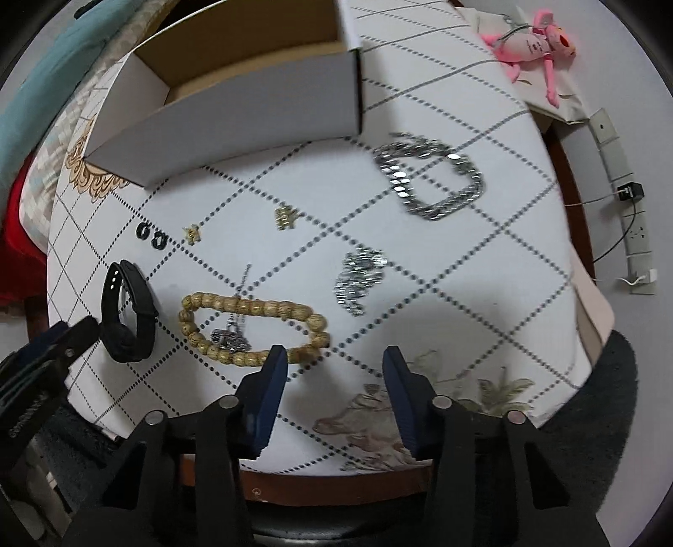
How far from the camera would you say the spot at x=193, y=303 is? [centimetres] 14.8 centimetres, roughly.
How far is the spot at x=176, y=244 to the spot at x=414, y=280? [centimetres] 15.4 centimetres
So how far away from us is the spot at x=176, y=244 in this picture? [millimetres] That's 152 millimetres.
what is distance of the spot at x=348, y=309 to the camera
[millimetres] Approximately 139 millimetres.
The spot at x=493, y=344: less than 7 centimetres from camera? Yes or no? no
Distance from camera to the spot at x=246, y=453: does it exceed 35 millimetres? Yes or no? yes
